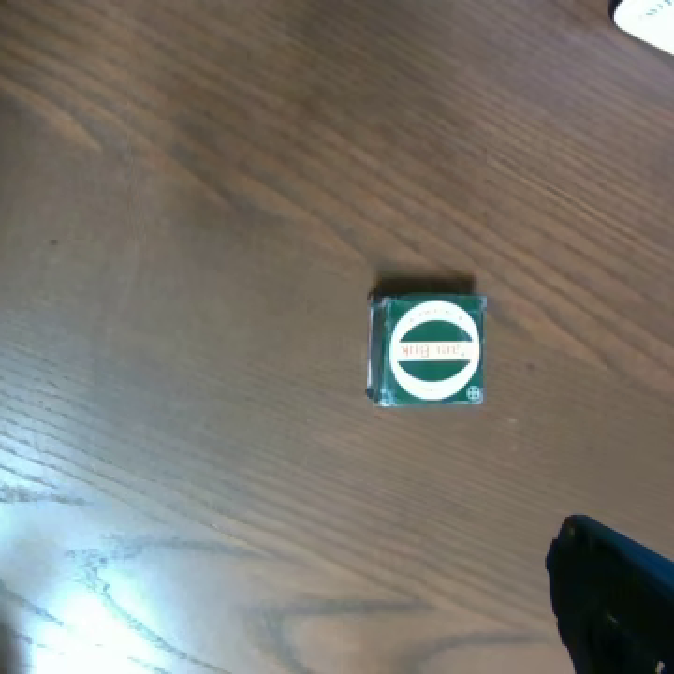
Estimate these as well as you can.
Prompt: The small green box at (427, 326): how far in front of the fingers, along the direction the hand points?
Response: 240 millimetres

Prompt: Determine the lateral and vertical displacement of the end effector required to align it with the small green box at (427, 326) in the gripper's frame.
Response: 100 millimetres to the right and 73 millimetres down

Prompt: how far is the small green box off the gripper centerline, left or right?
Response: 100 millimetres to the right

